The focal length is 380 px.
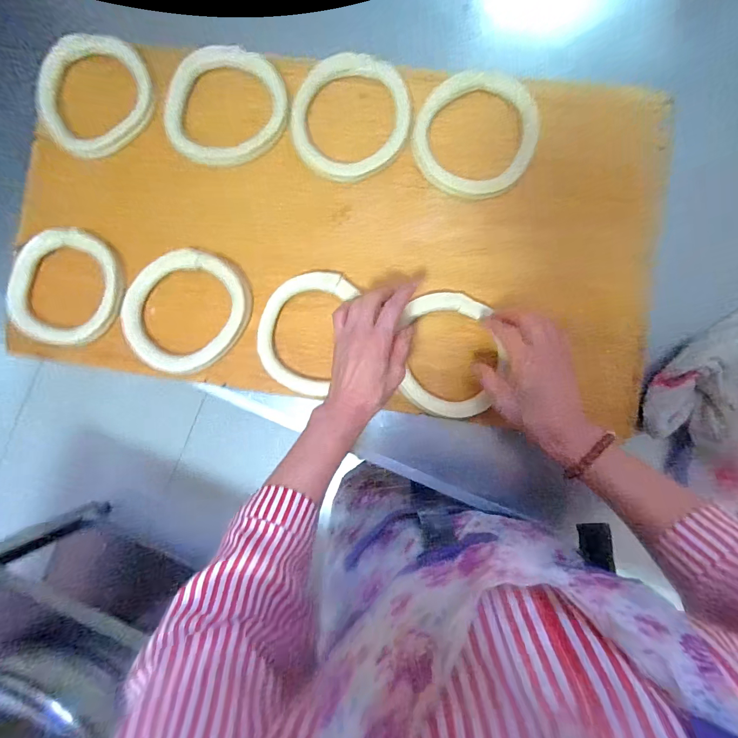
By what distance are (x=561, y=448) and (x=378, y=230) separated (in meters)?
0.317

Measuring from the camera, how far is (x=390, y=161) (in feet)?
1.520

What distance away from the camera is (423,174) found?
0.459 m

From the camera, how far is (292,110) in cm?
47.0

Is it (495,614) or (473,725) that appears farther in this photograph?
(495,614)

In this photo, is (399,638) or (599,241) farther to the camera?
(599,241)

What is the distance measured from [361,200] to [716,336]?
0.435m

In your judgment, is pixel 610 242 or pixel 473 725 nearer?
pixel 473 725

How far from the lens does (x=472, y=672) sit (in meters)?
0.181

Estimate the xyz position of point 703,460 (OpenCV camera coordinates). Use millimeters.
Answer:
(376, 103, 424)

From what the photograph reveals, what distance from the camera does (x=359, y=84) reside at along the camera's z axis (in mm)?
470

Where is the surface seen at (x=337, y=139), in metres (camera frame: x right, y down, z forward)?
(-0.039, -0.288, 0.474)

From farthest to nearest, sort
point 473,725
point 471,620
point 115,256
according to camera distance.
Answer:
point 115,256 > point 471,620 > point 473,725

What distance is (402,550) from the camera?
383mm

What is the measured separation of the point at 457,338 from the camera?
1.496 ft

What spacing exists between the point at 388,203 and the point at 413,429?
278 millimetres

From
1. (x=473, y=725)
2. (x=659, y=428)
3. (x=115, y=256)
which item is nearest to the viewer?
(x=473, y=725)

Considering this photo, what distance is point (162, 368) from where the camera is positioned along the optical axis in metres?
0.474

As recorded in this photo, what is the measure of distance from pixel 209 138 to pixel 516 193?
39.0 cm

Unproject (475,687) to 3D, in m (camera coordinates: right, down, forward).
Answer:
(0.050, 0.149, 0.176)

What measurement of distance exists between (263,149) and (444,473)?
46.4cm

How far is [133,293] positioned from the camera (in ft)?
1.488

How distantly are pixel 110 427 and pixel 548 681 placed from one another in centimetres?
160.4
